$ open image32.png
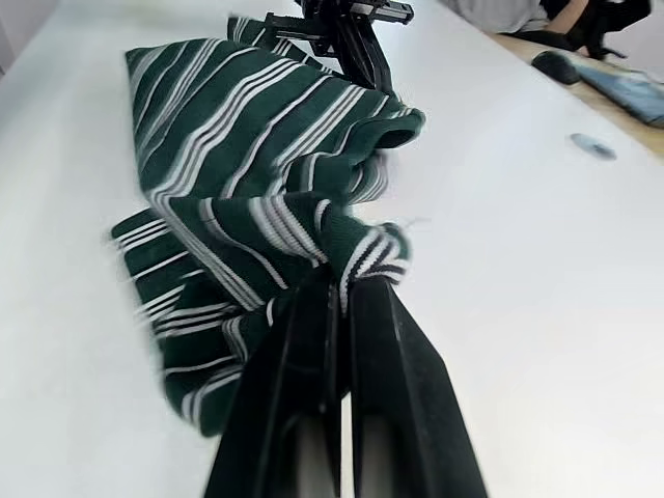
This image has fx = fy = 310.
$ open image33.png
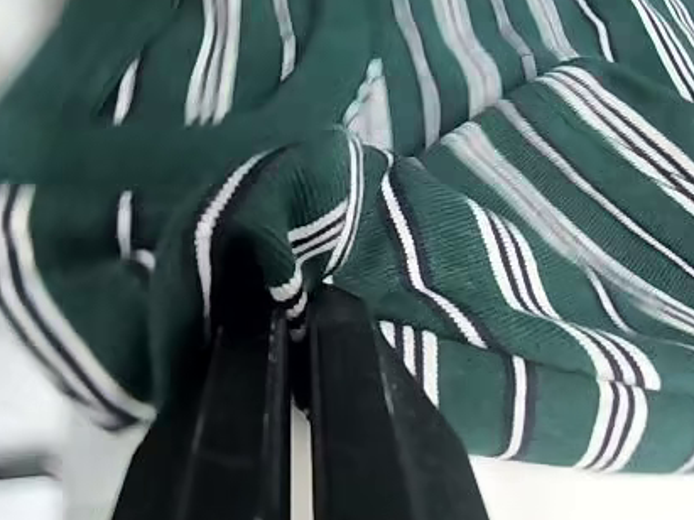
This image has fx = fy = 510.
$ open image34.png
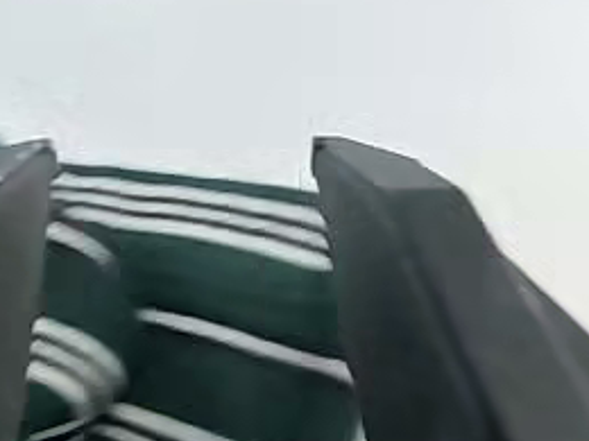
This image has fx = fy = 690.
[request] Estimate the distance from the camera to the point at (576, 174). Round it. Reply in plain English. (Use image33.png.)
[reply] The point at (576, 174) sits about 7 inches away.
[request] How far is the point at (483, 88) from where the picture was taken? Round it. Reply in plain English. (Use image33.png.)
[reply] Estimated at 7 inches.
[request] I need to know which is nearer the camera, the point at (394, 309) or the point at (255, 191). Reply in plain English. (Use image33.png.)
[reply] The point at (255, 191).
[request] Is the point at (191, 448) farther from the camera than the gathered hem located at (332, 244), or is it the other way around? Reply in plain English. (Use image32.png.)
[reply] The farther one is the point at (191, 448).
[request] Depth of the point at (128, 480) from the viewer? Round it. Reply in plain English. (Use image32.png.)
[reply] Maybe 4 inches.
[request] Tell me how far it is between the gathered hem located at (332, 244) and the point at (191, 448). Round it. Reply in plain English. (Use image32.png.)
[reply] 4 inches
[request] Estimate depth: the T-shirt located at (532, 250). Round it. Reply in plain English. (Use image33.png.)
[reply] It's about 6 inches away.
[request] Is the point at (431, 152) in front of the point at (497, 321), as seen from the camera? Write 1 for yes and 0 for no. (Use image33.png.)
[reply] 0
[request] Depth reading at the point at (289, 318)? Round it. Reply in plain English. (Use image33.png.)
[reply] 3 inches, roughly.
